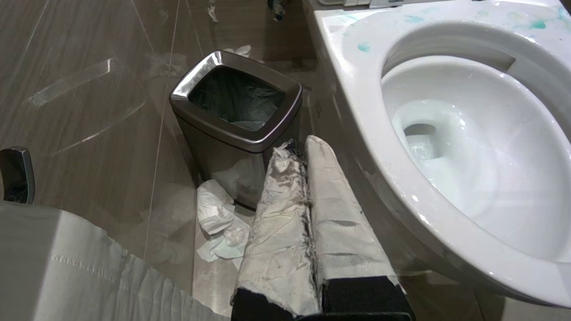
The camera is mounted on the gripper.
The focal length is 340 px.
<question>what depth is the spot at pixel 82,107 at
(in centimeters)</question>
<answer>around 35.7 cm</answer>
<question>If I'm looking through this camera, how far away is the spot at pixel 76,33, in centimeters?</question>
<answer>around 36.3 cm</answer>
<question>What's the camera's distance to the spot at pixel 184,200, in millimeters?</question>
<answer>around 716 mm</answer>
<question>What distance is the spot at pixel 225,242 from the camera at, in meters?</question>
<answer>around 0.745 m</answer>
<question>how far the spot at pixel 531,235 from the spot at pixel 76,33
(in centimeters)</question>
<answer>around 62.6 cm</answer>
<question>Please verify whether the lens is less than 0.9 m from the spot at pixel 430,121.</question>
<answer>yes</answer>
